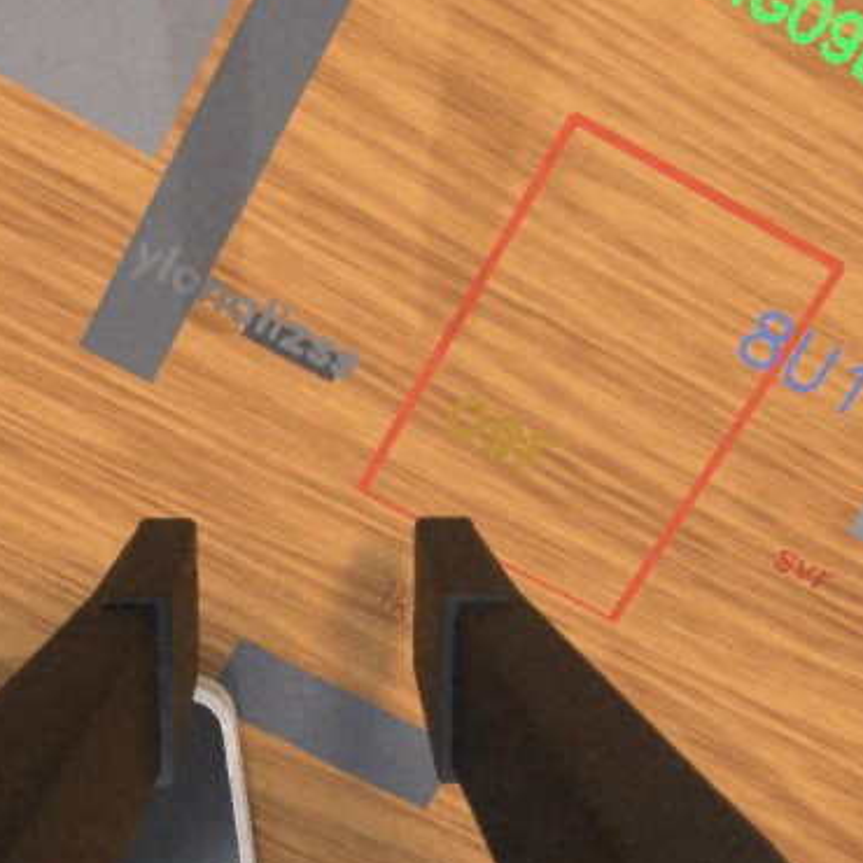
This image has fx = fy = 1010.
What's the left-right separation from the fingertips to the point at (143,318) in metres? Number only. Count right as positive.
-0.032
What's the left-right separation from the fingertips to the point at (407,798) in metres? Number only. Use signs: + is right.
0.022
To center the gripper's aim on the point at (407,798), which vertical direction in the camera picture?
down
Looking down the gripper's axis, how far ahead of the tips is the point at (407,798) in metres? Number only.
0.045
